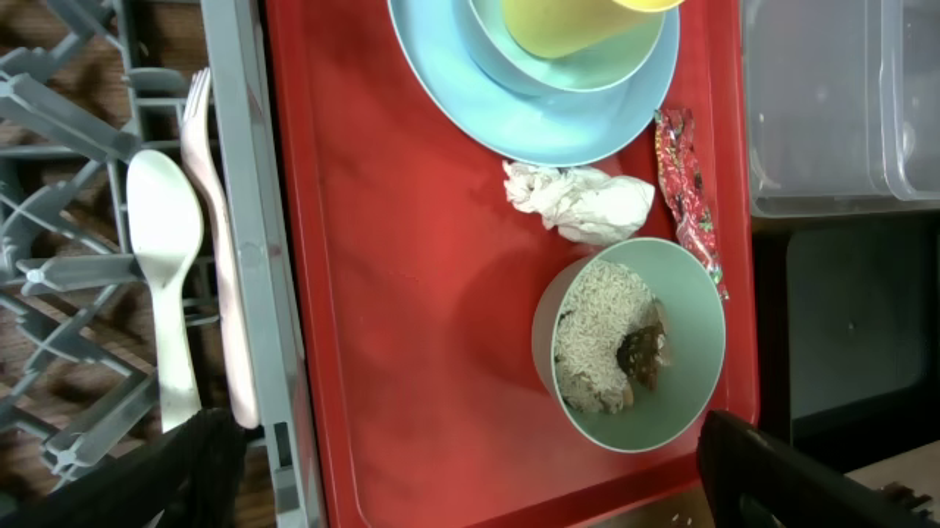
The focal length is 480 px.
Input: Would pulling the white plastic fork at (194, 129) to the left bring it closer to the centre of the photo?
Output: No
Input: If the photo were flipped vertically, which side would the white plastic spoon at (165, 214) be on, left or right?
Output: Left
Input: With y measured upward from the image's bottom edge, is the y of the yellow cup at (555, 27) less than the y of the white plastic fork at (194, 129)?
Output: No
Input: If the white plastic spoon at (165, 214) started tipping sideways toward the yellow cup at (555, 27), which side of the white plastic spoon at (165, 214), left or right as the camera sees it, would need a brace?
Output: Right
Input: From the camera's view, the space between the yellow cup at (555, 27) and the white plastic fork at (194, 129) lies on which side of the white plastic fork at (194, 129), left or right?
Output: Right
